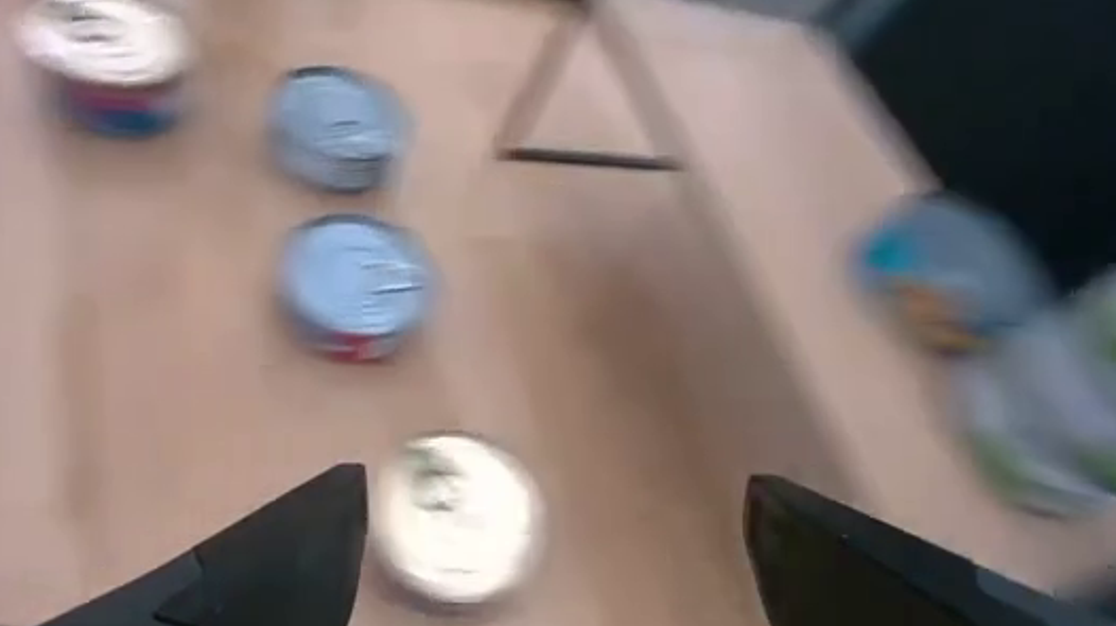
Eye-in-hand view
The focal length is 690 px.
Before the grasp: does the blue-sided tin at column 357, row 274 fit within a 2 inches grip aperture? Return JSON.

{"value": false}

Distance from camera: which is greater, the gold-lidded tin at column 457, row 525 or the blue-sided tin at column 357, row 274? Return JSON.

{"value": "blue-sided tin"}

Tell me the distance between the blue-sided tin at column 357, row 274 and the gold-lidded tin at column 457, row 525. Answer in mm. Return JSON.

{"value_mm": 156}

